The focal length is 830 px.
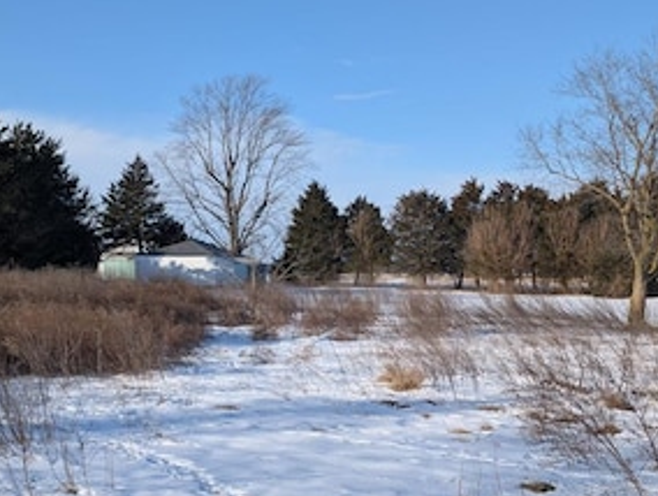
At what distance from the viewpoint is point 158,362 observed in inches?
552

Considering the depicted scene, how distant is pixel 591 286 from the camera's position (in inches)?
1577

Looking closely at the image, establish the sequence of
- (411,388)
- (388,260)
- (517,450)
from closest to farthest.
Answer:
(517,450), (411,388), (388,260)

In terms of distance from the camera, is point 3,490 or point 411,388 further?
point 411,388

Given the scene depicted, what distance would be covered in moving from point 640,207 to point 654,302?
9075mm

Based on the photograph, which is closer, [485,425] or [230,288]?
[485,425]

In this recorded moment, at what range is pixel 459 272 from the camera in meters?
61.8

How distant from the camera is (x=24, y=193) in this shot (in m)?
42.2

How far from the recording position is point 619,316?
23652 mm

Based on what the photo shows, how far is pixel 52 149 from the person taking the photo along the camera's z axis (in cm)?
4649

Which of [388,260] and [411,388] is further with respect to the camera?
[388,260]

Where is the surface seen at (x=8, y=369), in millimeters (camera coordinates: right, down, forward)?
(-5188, 1970, 12972)

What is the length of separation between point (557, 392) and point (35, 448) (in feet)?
19.7

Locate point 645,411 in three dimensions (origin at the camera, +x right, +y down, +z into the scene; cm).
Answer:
(378, 198, 1011)

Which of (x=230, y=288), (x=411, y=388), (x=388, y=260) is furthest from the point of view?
(x=388, y=260)

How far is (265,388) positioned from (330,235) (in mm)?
53045

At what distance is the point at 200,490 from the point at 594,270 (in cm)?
3623

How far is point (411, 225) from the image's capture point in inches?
2476

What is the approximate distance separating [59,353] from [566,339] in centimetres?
869

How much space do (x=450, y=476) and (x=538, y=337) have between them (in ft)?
27.4

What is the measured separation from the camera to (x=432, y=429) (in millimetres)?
9039

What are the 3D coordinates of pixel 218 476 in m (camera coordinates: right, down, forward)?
(-0.94, 1.95, 6.90)

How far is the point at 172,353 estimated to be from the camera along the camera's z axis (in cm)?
1531
